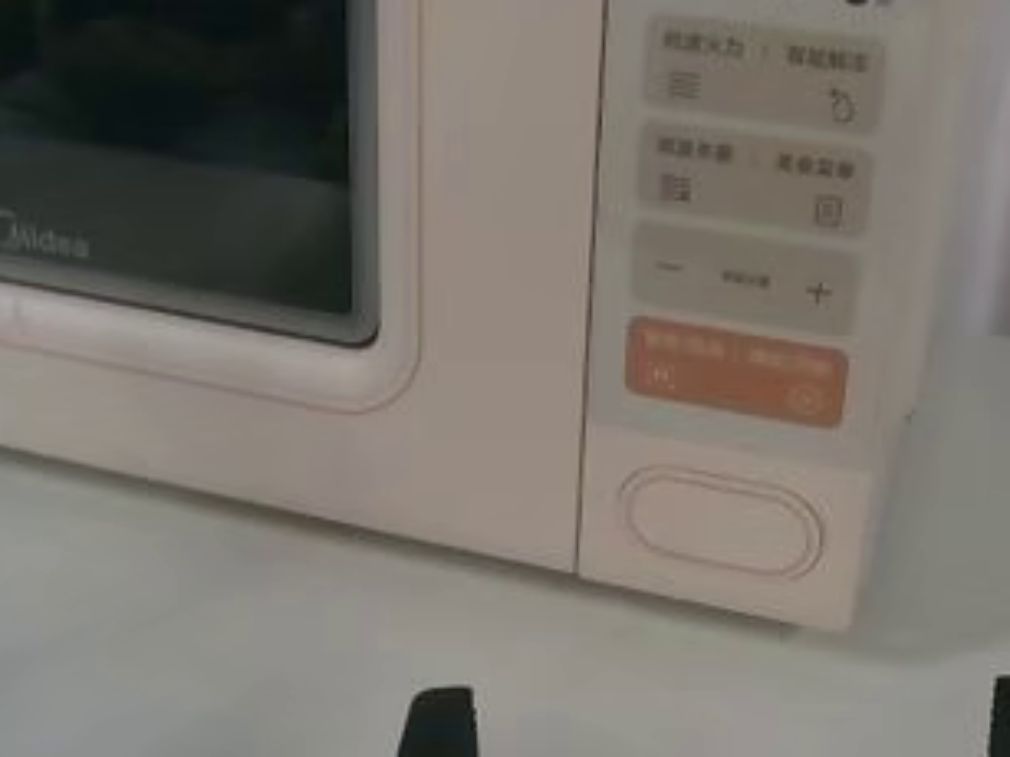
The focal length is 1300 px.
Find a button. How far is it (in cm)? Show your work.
Position in the image: (751, 528)
Endpoints: (621, 505), (822, 538)
Apparent size = √((822 − 621)² + (538 − 505)²) = 204 px
True size ≈ 5.7 cm
Distance from the camera = focal length × true size ÷ apparent size = 1300 × 5.7 ÷ 204 = 36.3 cm
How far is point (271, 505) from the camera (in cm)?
40.4
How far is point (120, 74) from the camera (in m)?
0.36
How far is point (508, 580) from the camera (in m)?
0.40
